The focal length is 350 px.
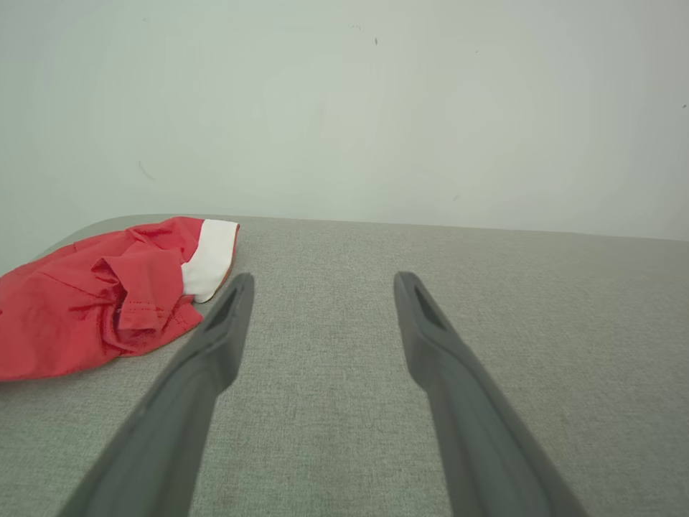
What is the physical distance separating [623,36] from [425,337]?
77.5 centimetres

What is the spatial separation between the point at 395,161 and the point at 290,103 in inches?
8.38

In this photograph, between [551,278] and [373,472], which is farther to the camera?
[551,278]

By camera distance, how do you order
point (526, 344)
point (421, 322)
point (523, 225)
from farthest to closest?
point (523, 225), point (526, 344), point (421, 322)

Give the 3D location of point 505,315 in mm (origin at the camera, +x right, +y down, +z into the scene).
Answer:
(144, 51, 318)

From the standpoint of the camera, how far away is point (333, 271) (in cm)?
36.1

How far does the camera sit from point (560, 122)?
64.4cm

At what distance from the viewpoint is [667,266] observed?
0.45 metres

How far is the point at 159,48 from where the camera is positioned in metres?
0.55

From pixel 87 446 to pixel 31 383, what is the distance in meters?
0.08

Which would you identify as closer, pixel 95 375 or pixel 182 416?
pixel 182 416

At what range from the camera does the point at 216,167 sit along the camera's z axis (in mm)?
634

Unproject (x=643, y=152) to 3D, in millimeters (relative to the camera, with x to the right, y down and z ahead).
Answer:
(565, -200, 678)

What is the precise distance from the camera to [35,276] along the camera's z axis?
22.2 centimetres

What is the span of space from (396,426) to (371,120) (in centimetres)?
53.4

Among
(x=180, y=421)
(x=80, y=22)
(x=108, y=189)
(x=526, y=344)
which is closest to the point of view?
(x=180, y=421)

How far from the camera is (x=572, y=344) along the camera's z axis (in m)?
0.29

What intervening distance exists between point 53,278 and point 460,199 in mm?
649

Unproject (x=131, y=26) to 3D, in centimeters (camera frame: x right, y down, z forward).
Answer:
(-34.0, -37.2, 53.1)

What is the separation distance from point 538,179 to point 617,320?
1.417 feet

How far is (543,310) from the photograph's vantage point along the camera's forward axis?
0.33 m

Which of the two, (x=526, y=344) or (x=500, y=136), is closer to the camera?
(x=526, y=344)

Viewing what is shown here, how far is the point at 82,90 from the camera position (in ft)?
1.84
